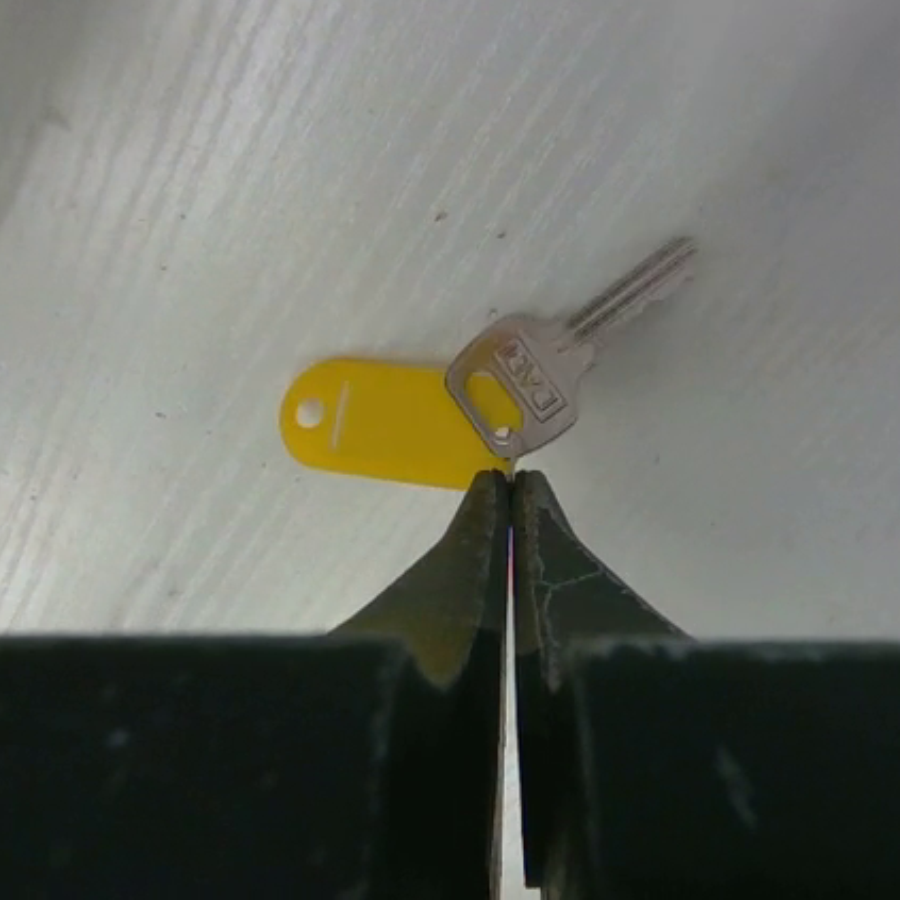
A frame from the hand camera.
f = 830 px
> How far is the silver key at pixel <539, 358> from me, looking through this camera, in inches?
about 6.2 inches
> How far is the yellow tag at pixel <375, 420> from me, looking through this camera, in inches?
about 6.4 inches
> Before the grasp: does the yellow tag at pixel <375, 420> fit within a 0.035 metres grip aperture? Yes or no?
yes
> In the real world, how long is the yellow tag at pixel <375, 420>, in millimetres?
about 40 millimetres
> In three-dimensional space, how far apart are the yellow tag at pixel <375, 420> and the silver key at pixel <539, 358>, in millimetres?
about 35 millimetres
